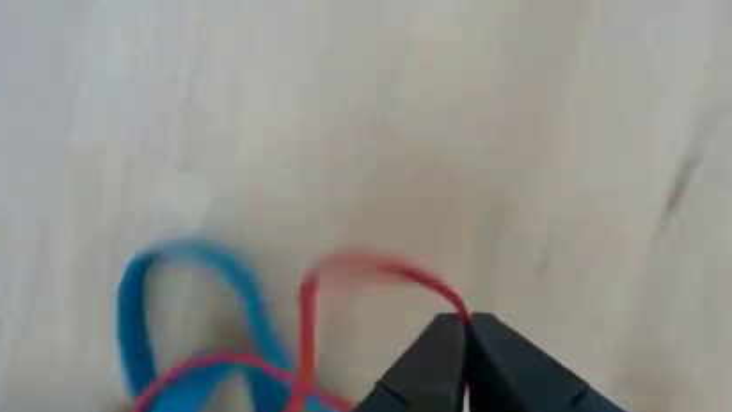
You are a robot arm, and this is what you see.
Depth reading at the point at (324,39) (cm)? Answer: around 17.8 centimeters
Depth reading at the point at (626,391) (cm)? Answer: around 18.3 centimeters
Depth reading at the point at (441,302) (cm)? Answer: around 18.2 centimeters
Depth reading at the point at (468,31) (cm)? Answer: around 17.7 centimeters
